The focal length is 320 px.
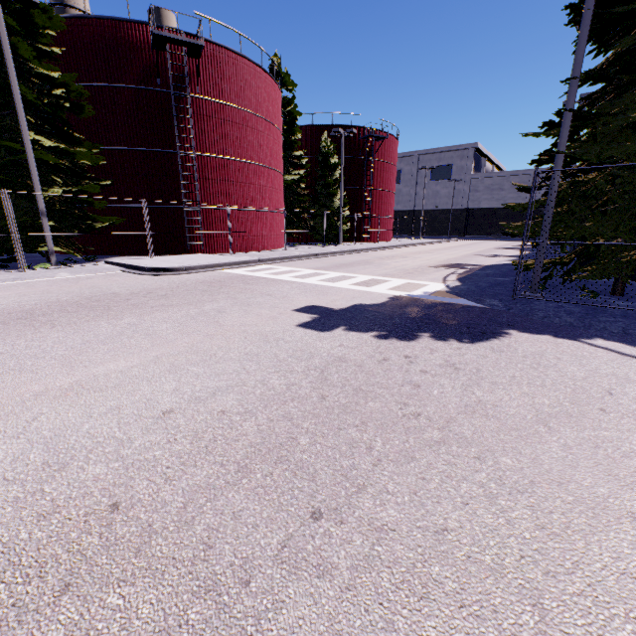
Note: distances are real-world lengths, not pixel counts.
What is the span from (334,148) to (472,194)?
37.7 m

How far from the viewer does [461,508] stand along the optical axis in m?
2.28

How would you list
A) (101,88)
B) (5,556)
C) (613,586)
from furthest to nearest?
(101,88) > (5,556) > (613,586)

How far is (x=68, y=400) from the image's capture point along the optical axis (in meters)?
3.65

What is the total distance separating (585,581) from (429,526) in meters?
0.85

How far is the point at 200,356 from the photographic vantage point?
492cm

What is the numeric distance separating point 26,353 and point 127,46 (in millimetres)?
20091

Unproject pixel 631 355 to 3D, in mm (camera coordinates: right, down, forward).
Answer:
(4968, 591, 5039)

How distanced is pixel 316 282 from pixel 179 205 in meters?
13.3

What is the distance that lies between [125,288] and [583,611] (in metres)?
11.6

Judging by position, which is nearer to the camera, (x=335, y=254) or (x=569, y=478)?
(x=569, y=478)

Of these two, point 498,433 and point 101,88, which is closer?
point 498,433

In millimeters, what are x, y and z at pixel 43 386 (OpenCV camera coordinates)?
(-3443, 853, 3984)

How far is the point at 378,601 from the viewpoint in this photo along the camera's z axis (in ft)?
5.61

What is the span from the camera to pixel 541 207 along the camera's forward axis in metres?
54.9

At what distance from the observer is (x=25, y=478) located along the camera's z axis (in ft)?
8.30

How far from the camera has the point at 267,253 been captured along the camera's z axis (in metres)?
21.9

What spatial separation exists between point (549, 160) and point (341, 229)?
2355 centimetres

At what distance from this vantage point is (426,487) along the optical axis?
8.07 ft

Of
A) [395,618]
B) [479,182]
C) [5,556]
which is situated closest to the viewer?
[395,618]

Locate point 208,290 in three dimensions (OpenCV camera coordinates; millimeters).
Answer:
(-3421, -851, 9906)

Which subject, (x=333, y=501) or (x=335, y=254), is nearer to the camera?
(x=333, y=501)

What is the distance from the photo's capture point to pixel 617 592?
5.77 ft
